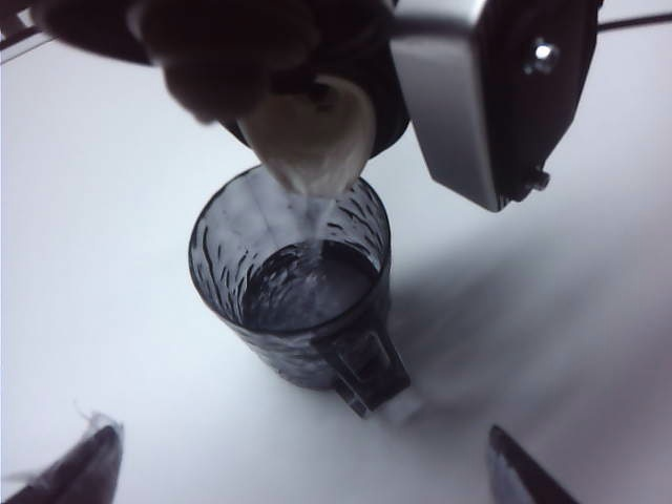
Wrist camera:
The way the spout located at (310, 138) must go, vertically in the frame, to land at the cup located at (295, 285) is down.
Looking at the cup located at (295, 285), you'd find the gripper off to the right in this shot.
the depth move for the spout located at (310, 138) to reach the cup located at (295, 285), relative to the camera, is farther
